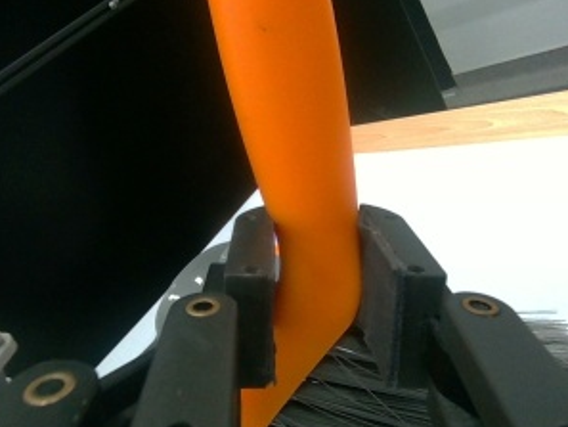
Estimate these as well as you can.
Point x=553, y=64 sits 167.4 cm from the camera.
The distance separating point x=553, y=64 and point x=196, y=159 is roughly 160.9 cm.
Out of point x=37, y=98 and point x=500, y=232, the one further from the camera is point x=37, y=98.
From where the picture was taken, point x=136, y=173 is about 73.1 cm away.
